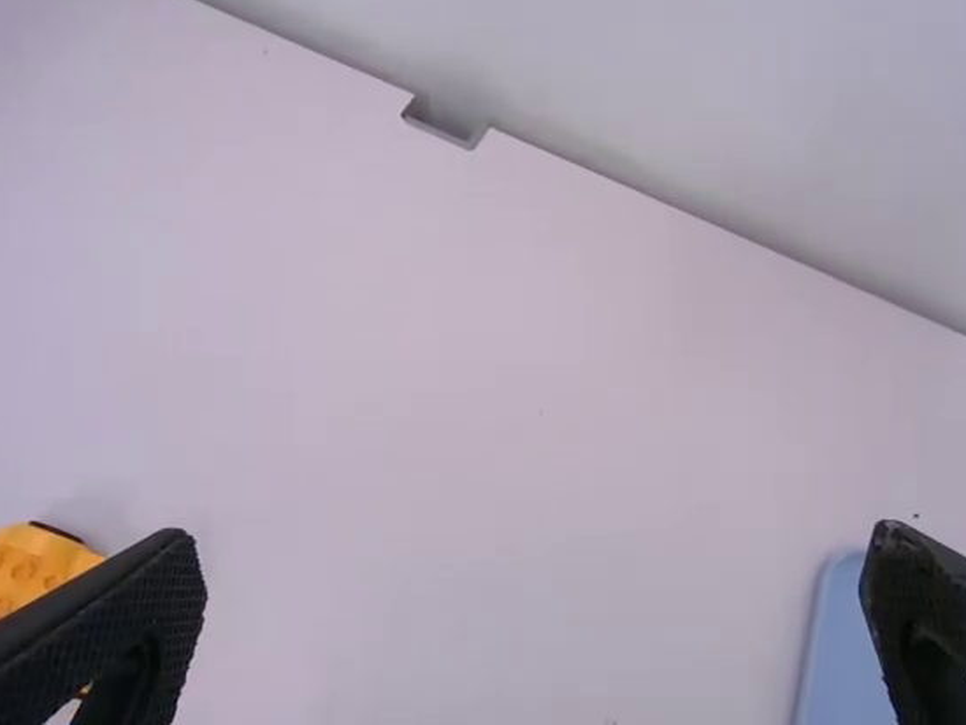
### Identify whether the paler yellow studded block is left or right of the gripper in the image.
Left.

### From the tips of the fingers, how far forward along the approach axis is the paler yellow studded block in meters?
I'd say 0.162 m.

